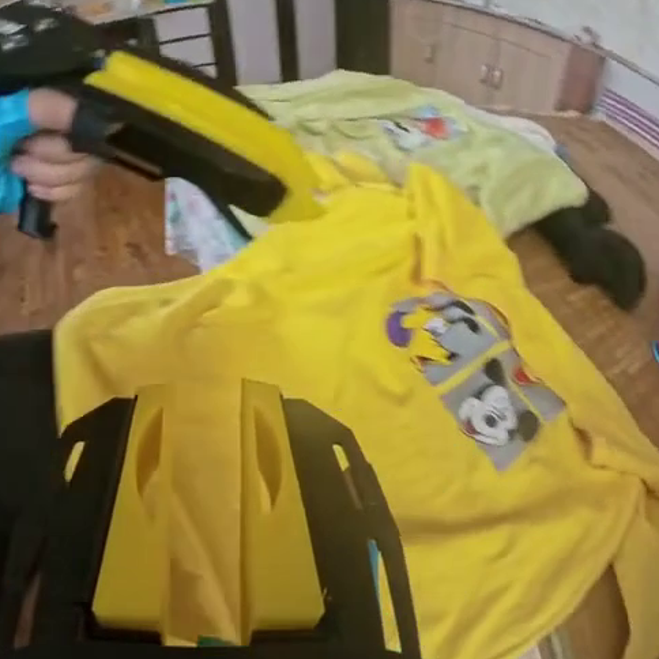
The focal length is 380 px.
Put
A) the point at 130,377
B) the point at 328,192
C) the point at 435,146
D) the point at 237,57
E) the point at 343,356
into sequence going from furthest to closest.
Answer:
the point at 237,57 → the point at 435,146 → the point at 328,192 → the point at 343,356 → the point at 130,377

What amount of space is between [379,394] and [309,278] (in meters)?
0.15

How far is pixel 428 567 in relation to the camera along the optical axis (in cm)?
25.7

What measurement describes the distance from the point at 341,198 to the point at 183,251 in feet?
2.30

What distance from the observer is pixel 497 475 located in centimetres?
30.8

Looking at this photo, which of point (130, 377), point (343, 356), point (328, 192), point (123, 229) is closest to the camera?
point (130, 377)

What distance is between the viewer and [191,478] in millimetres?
266

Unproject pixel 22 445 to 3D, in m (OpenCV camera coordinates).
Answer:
(-0.231, 0.084, 0.216)

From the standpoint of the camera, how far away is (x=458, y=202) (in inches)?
16.20

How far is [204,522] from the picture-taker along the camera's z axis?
24.9 centimetres

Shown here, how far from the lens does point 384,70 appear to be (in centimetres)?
274.3

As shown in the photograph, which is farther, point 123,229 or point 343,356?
point 123,229

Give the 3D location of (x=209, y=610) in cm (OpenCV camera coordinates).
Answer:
(-7.0, 18.8, 20.2)

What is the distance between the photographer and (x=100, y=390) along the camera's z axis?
0.26 meters

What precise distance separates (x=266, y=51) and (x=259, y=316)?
318.1 cm

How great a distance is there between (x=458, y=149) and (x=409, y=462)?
1.933 feet

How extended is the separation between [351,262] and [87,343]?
281mm

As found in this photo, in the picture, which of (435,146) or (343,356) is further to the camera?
(435,146)

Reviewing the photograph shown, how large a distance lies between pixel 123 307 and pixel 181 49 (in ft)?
9.71

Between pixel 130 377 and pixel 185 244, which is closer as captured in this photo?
pixel 130 377

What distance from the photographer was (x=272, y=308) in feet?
1.32

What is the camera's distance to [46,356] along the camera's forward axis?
266 millimetres

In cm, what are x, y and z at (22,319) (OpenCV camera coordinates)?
(-113.4, -8.1, 112.7)
